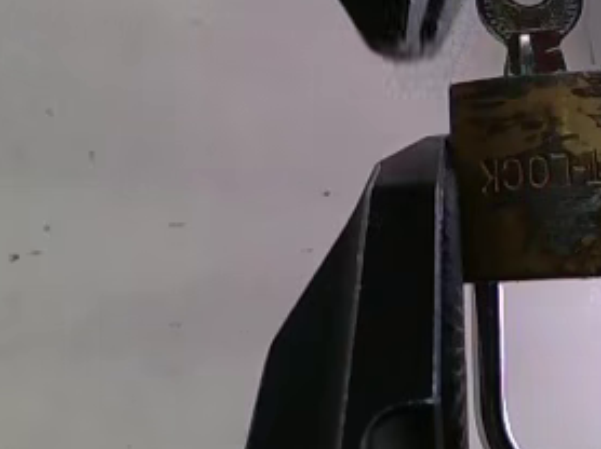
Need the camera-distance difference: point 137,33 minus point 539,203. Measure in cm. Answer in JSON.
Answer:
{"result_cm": 10.8}
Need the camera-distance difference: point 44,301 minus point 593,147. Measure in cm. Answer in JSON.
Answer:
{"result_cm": 8.2}
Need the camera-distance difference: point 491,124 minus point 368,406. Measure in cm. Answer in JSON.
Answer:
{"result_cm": 3.0}
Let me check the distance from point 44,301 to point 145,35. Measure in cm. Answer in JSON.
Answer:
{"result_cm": 6.4}
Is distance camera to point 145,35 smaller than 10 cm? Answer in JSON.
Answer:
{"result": false}
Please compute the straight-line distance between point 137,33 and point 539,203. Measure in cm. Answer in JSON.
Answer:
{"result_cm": 13.2}
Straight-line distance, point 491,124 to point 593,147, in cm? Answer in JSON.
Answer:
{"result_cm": 1.2}
